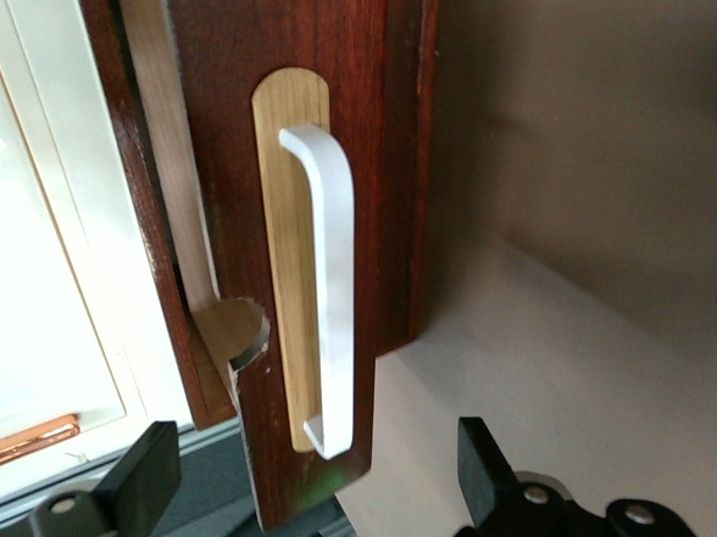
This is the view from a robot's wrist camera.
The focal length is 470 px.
lateral and vertical end effector move to the white handle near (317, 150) (cm):
right: 0, then up: 9
